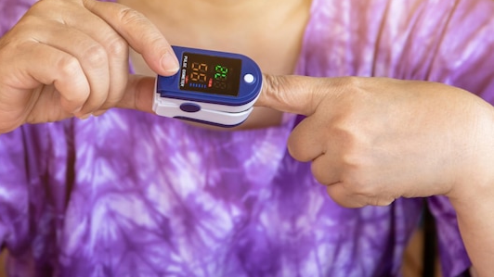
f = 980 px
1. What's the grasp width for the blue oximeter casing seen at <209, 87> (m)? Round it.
around 0.04 meters
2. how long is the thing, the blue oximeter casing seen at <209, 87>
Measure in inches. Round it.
around 2 inches
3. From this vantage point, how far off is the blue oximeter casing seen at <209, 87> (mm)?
around 526 millimeters
